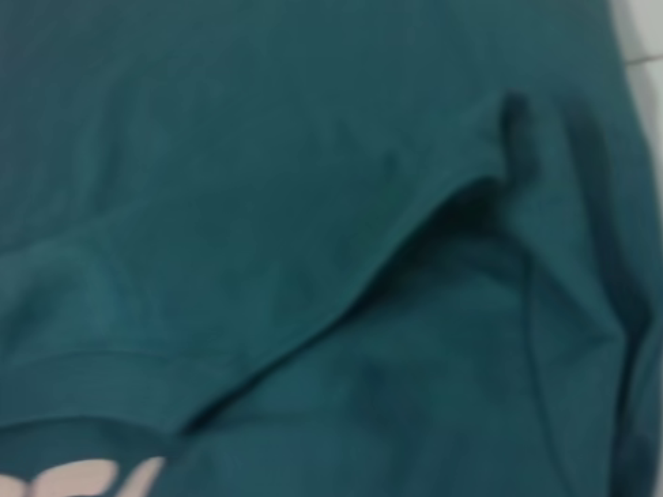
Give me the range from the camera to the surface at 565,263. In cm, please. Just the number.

26.6

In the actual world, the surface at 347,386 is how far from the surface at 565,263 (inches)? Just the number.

3.2

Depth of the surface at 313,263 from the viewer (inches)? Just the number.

12.1

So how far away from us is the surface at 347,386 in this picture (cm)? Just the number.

26.9

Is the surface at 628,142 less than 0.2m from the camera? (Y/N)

N.

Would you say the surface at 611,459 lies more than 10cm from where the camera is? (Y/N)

Y.

